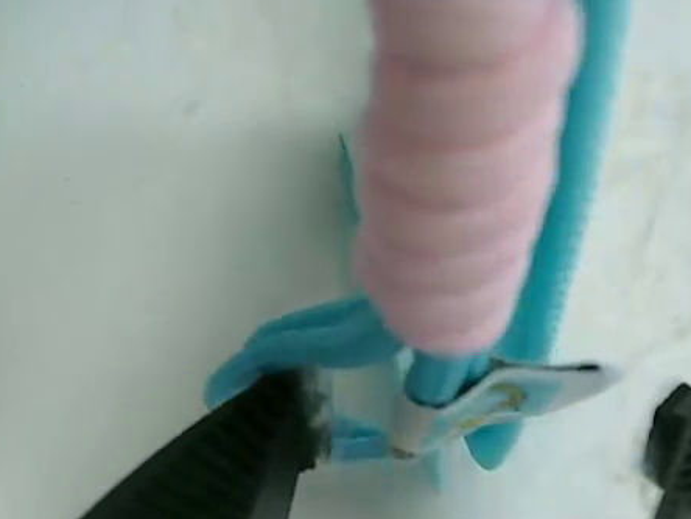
| distance from camera to the spot at pixel (x=302, y=61) | 25 cm. |
| distance from camera to the spot at pixel (x=245, y=396) | 12 cm. |
| distance from camera to the spot at pixel (x=634, y=19) | 23 cm. |
| distance from camera to the spot at pixel (x=249, y=312) | 21 cm. |
| distance from camera to the spot at pixel (x=87, y=190) | 24 cm. |
| distance from camera to the spot at pixel (x=77, y=214) | 24 cm. |
